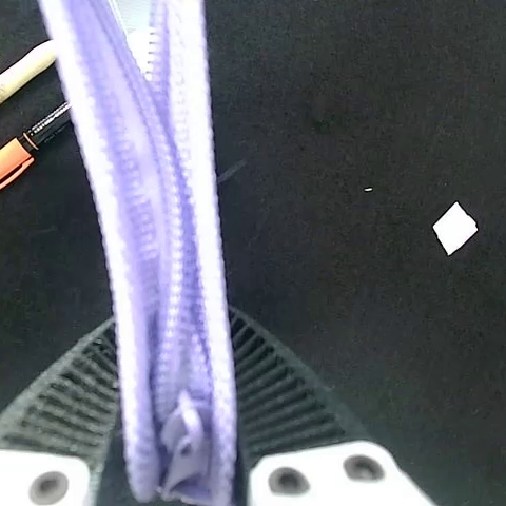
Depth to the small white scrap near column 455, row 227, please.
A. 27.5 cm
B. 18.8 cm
A
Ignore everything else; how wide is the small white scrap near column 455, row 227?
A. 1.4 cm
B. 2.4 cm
B
